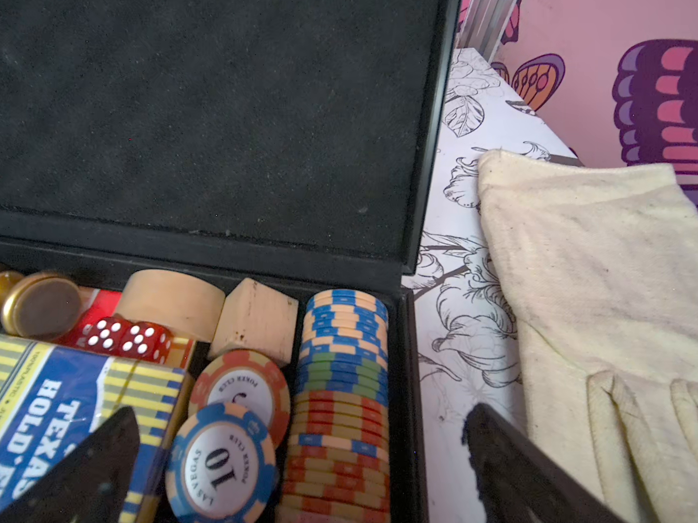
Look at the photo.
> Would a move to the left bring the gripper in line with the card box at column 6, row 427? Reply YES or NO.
YES.
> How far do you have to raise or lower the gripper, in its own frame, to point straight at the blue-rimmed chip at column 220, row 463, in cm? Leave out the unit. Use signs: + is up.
-3.3
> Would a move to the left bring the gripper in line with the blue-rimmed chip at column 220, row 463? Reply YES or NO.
YES.
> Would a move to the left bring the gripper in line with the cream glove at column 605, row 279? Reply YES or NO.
NO.
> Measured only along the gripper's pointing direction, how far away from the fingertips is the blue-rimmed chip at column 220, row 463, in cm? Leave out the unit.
1.0
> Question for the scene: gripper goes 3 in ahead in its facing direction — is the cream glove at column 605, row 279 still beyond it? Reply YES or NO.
YES.
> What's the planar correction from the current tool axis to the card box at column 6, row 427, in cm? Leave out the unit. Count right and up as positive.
(-10.7, -2.2)
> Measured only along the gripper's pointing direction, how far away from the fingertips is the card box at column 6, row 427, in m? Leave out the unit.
0.014
